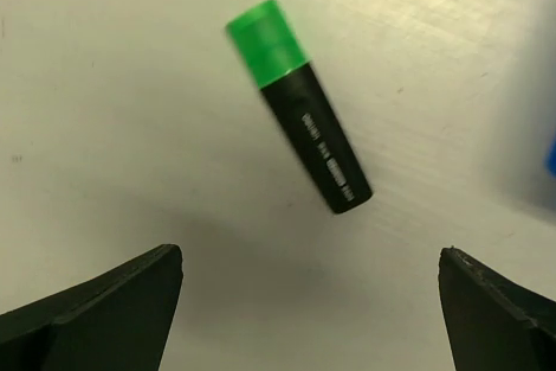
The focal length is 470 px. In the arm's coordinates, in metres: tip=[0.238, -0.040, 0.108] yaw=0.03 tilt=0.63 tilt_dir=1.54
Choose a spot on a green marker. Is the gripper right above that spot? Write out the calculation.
Green marker: pixel (275, 57)
Where the gripper would land: (308, 189)
Gap right in the picture ≈ -0.014 m
Gap up in the picture ≈ 0.064 m
Picture right, in the arm's axes = (cos(yaw), sin(yaw)) = (cos(0.03), sin(0.03)) = (1.000, 0.030)
Picture up, in the arm's axes = (-sin(yaw), cos(yaw)) = (-0.030, 1.000)
Move = gap right × picture right + gap up × picture up = -0.014 × (1.000, 0.030) + 0.064 × (-0.030, 1.000) = (-0.016, 0.064) m
New position = tip + move = (0.238, -0.040) + (-0.016, 0.064) = (0.222, 0.024) m
Length of the move = √((-0.016)² + 0.064²) = 0.066 m
Lined up (within 0.02 m)? 0.066 ≥ 0.02, so no
